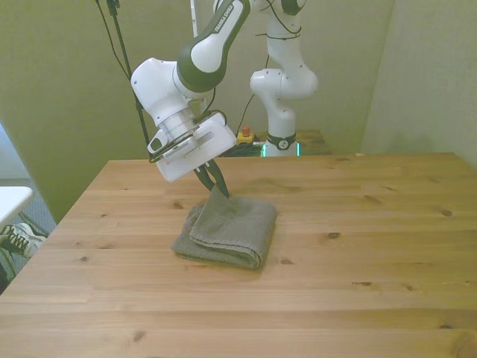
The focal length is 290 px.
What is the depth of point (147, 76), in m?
0.612
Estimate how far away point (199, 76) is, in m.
0.573
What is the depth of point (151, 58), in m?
0.627
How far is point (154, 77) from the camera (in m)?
0.616
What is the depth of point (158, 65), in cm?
63.0
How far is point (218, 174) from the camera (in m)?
0.693
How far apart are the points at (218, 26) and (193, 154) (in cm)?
27.2
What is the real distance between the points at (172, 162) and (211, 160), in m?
0.093
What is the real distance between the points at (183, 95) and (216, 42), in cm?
13.8
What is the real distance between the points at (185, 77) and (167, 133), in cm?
13.0
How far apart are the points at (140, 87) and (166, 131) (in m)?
0.104
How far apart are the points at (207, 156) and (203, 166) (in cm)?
3.1
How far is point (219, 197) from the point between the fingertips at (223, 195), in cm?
1.3
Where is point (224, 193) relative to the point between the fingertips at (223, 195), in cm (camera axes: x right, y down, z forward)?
0.4, -0.6, -1.3
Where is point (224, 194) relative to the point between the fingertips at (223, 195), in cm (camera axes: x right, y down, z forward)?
0.4, -0.4, -1.4
